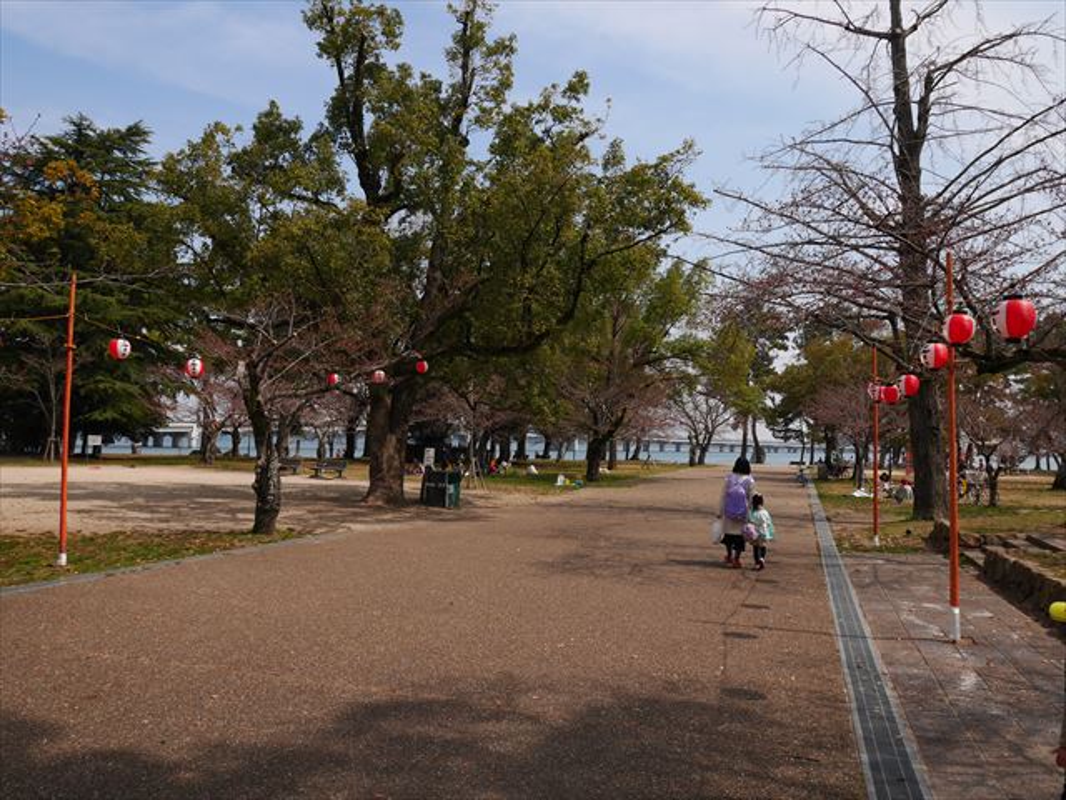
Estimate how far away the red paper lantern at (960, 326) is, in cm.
655.5
